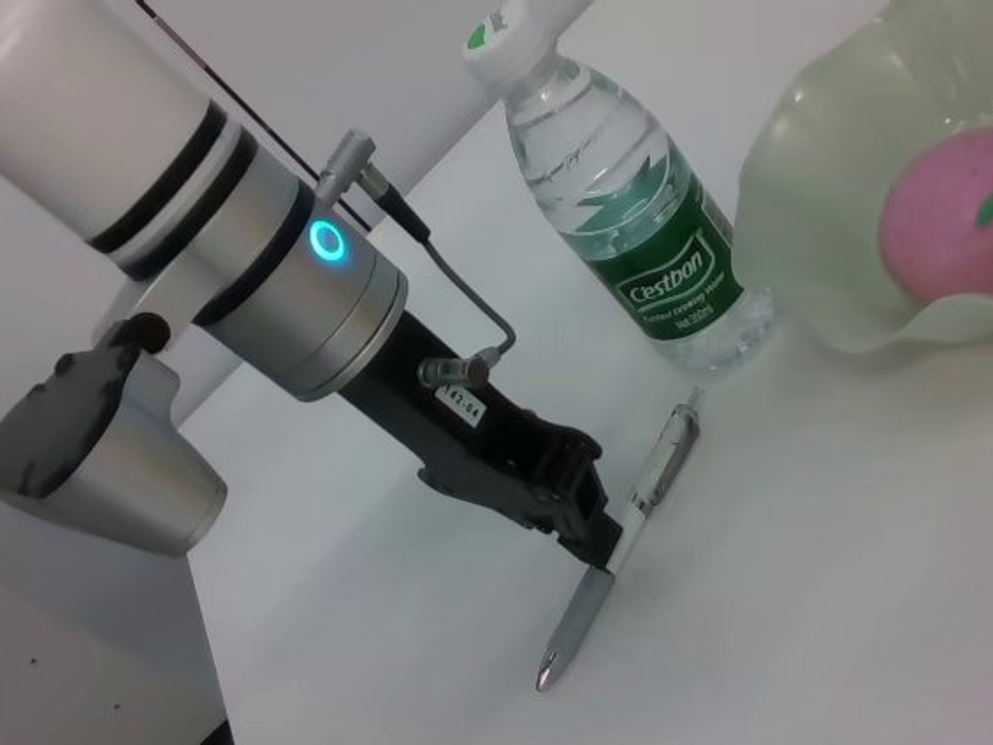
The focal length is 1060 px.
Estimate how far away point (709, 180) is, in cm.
58.1
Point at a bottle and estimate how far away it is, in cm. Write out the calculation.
Pixel: (607, 176)
Edges: (560, 231), (672, 141)
Size in pixels = √((672 − 560)² + (231 − 141)²) = 144 px
Actual size ≈ 5.7 cm
Distance = focal length × actual size / size in pixels = 1060 × 5.7 / 144 = 42.0 cm
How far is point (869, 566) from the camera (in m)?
0.37
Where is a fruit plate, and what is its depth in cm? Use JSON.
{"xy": [935, 69], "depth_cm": 46.4}
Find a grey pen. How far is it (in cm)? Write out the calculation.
Pixel: (670, 452)
Edges: (539, 691), (702, 393)
Size in pixels = √((702 − 539)² + (691 − 393)²) = 340 px
Actual size ≈ 15.0 cm
Distance = focal length × actual size / size in pixels = 1060 × 15.0 / 340 = 46.8 cm
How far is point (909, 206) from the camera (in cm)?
38.6
